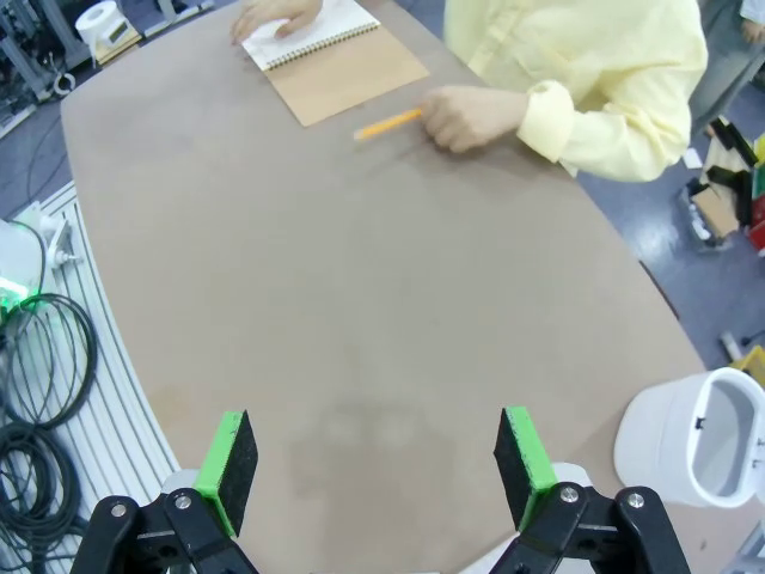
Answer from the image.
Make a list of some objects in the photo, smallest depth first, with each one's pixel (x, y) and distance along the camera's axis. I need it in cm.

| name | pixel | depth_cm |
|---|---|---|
| white plastic container | [698, 440] | 40.2 |
| spiral notebook | [338, 20] | 60.6 |
| white tape roll | [104, 17] | 119.7 |

